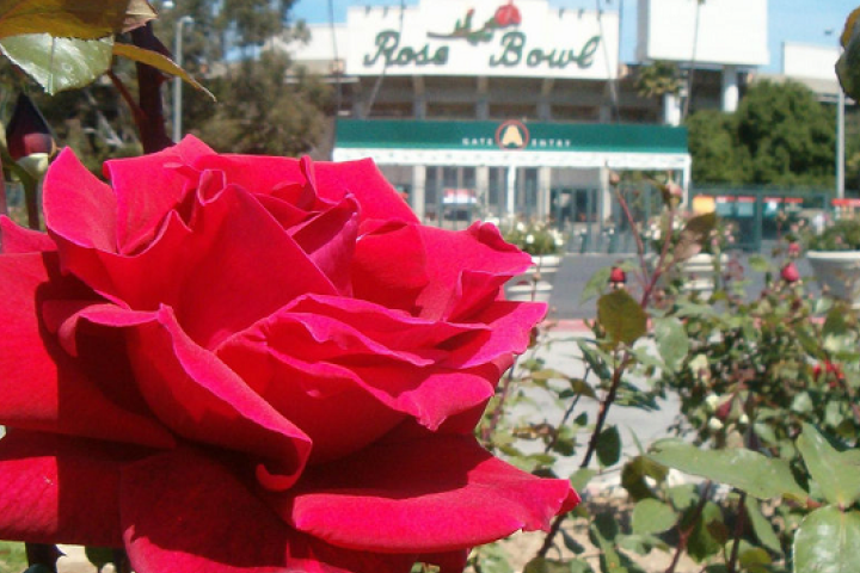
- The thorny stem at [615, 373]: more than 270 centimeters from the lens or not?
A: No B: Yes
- A
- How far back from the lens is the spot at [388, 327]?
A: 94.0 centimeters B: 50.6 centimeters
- A
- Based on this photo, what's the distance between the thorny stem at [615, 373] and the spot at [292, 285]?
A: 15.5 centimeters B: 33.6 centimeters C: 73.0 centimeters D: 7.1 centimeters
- B
